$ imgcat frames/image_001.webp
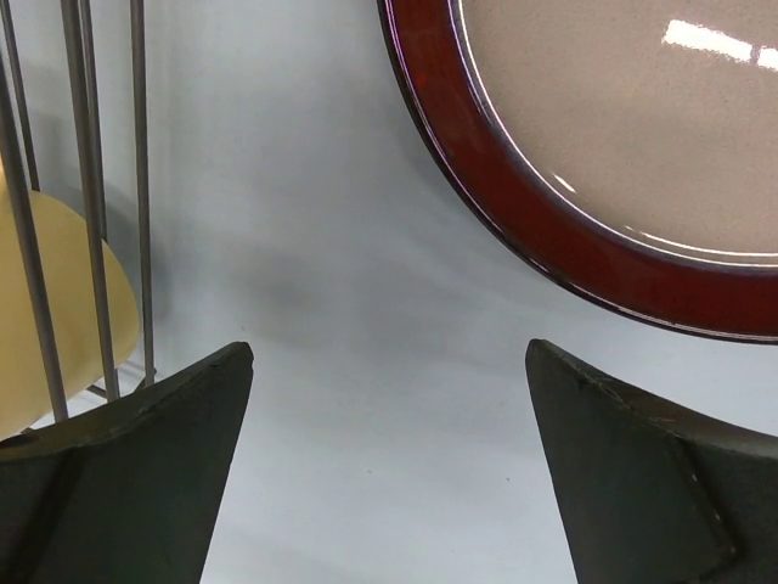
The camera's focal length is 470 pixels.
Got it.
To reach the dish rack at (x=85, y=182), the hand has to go left.
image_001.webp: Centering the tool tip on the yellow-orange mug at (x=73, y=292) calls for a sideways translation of 112mm left.
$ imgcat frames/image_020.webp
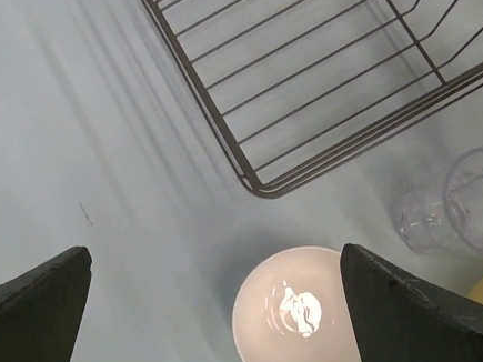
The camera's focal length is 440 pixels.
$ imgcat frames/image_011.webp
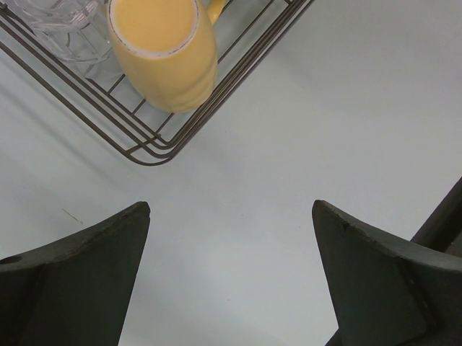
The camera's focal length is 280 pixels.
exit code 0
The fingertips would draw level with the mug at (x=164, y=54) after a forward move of 94mm.
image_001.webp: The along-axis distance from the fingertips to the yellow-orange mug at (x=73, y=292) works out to 24mm.
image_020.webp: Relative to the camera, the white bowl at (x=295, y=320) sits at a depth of 379mm.
